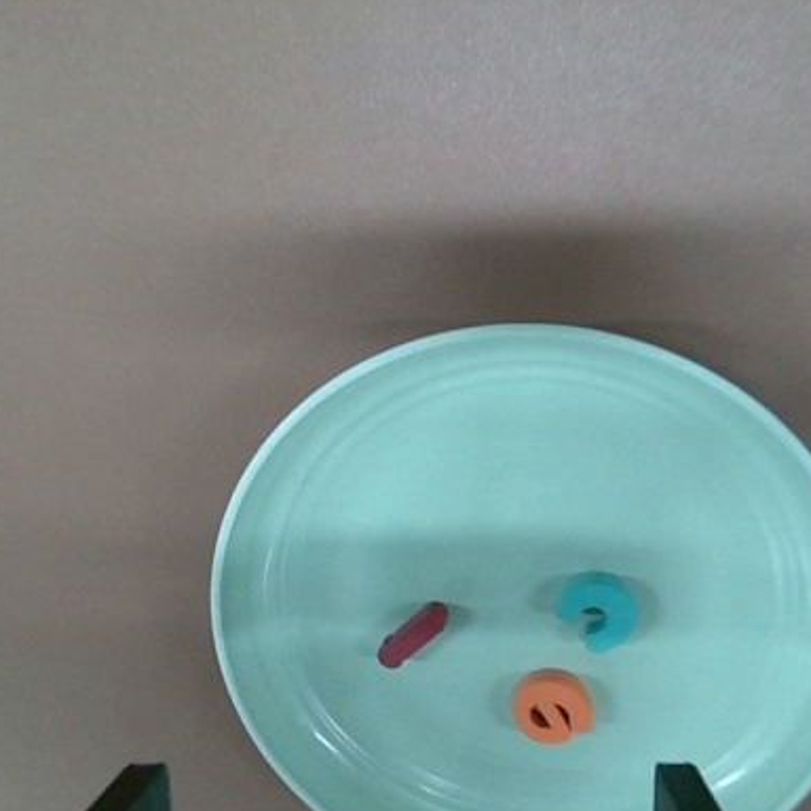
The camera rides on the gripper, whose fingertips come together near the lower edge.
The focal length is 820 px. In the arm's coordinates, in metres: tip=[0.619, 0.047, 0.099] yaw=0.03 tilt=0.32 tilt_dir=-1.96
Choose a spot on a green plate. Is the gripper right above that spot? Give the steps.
Green plate: pixel (476, 467)
Spot straight below the gripper: (477, 546)
Offset right in the picture ≈ 0.000 m
Offset up in the picture ≈ 0.027 m
Picture right, in the arm's axes = (cos(yaw), sin(yaw)) = (cos(0.03), sin(0.03)) = (1.000, 0.030)
Picture up, in the arm's axes = (-sin(yaw), cos(yaw)) = (-0.030, 1.000)
Move = offset right × picture right + offset up × picture up = 0.000 × (1.000, 0.030) + 0.027 × (-0.030, 1.000) = (-0.001, 0.027) m
Goal = tip + move = (0.619, 0.047) + (-0.001, 0.027) = (0.618, 0.074) m
Length of the move = √((-0.001)² + 0.027²) = 0.027 m
Lined up (within 0.02 m)? 0.027 ≥ 0.02, so no
